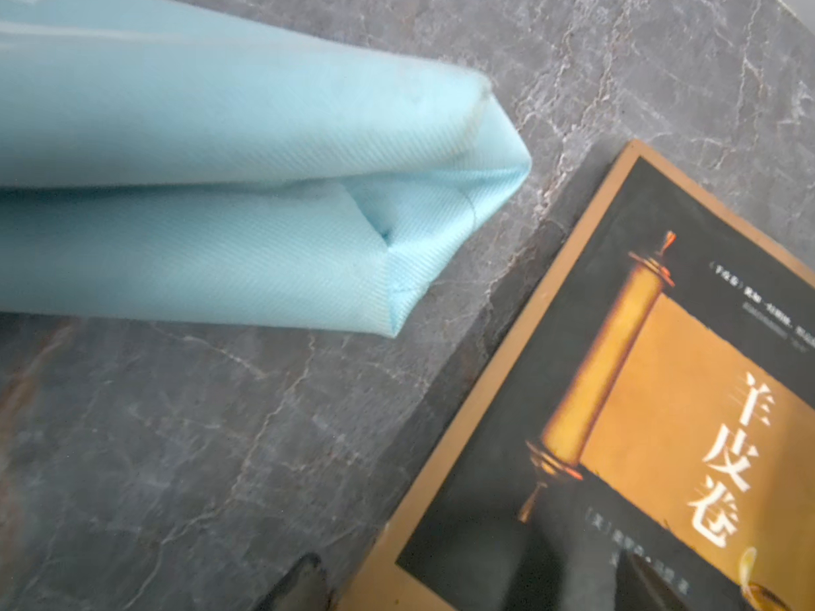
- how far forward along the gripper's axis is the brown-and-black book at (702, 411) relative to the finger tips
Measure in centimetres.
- 4 cm along the approach axis.
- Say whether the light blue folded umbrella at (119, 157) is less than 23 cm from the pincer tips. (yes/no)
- yes
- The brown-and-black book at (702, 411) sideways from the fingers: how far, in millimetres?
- Something like 69 mm right.
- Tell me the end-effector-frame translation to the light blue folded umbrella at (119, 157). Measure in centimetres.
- Move 5 cm left, 8 cm up and 1 cm forward.
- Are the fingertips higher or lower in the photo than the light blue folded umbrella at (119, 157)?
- The fingertips are lower in the photo.
